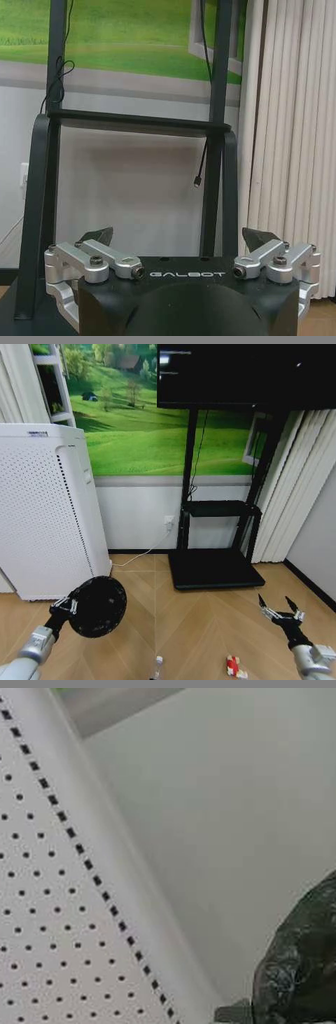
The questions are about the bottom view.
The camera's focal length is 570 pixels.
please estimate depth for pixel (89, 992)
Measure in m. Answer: About 0.461 metres
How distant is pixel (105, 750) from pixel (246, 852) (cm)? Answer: About 29.1 centimetres
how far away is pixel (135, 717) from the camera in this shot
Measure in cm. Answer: About 95.5 centimetres
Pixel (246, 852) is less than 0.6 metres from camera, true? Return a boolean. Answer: False
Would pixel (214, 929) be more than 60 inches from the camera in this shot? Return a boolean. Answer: False
